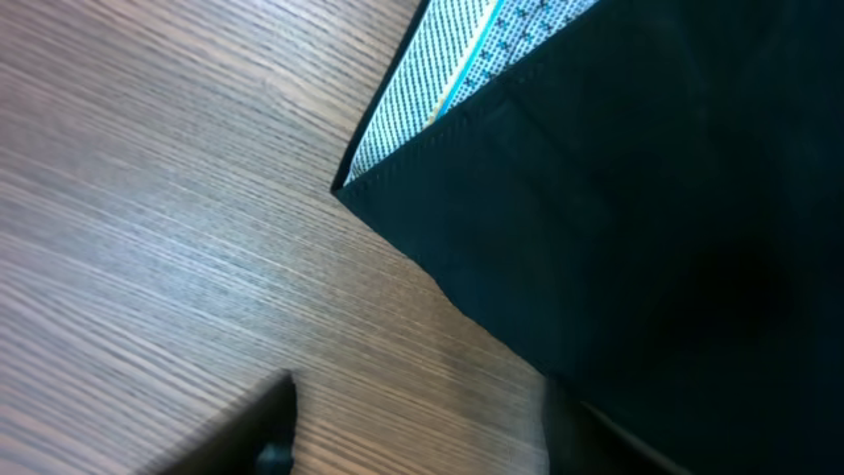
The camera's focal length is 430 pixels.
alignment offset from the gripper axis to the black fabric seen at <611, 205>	right: 0.05 meters / up: 0.03 meters
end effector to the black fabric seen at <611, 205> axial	0.04 meters
